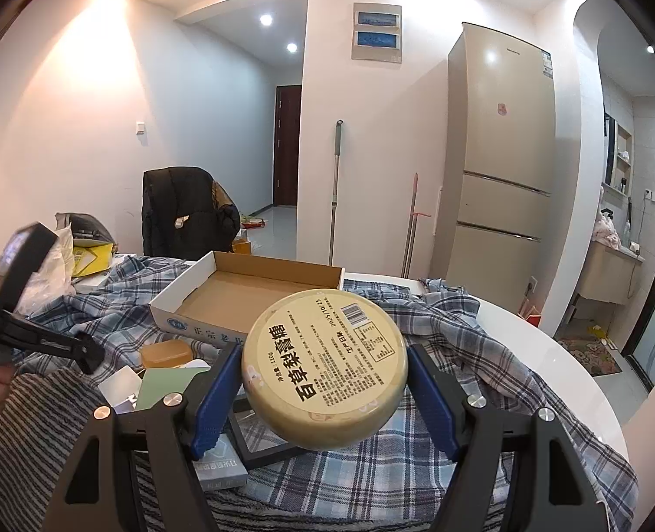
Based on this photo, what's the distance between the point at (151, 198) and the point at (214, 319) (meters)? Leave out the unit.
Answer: 1.37
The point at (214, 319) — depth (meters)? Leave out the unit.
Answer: 0.34
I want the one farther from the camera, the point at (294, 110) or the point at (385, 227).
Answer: point at (294, 110)
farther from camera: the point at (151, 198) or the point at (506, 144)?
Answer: point at (151, 198)
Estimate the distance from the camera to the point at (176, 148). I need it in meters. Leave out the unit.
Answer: 1.99
